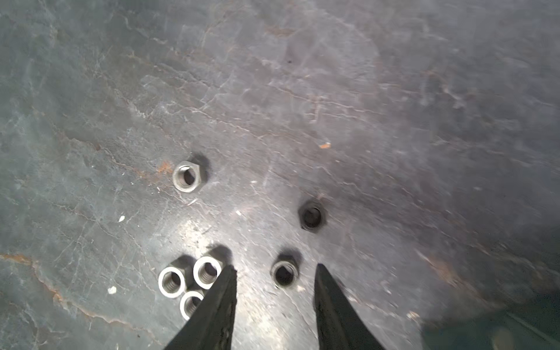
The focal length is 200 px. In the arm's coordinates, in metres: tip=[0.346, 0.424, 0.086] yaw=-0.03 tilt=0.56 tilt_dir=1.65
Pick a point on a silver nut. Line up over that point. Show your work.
Silver nut: at (189, 179)
Going straight down, the gripper lands at: (282, 242)
Offset right in the image ≈ -0.081 m
Offset up in the image ≈ 0.049 m
Image right, in the arm's axes = (cos(yaw), sin(yaw)) = (cos(-0.03), sin(-0.03)) = (1.000, -0.030)
Image up, in the arm's axes = (-sin(yaw), cos(yaw)) = (0.030, 1.000)
Move = offset right × image right + offset up × image up = -0.081 × (1.000, -0.030) + 0.049 × (0.030, 1.000) = (-0.080, 0.051) m
Goal = tip + move = (0.346, 0.424) + (-0.080, 0.051) = (0.266, 0.475) m
Distance to move = √((-0.080)² + 0.051²) = 0.095 m
Lined up to begin with (within 0.02 m)? 0.095 ≥ 0.02, so no
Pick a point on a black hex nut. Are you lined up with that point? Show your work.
Black hex nut: at (312, 213)
Going straight down, the gripper lands at: (282, 242)
Offset right in the image ≈ 0.024 m
Offset up in the image ≈ 0.024 m
Image right, in the arm's axes = (cos(yaw), sin(yaw)) = (cos(-0.03), sin(-0.03)) = (1.000, -0.030)
Image up, in the arm's axes = (-sin(yaw), cos(yaw)) = (0.030, 1.000)
Move = offset right × image right + offset up × image up = 0.024 × (1.000, -0.030) + 0.024 × (0.030, 1.000) = (0.025, 0.023) m
Goal = tip + move = (0.346, 0.424) + (0.025, 0.023) = (0.371, 0.447) m
Distance to move = √(0.025² + 0.023²) = 0.034 m
Lined up (within 0.02 m)? 0.034 ≥ 0.02, so no
